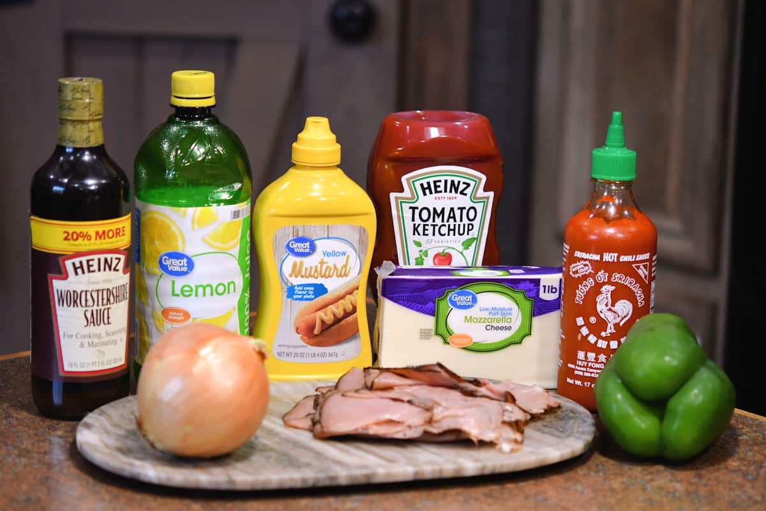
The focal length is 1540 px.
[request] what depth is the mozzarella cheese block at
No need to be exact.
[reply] 1.15 m
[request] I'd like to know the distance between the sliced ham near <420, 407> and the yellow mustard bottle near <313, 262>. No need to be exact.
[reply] 0.16 m
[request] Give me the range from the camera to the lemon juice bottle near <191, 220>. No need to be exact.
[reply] 1.09 m
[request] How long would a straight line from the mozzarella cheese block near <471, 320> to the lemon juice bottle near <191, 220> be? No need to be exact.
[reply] 0.22 m
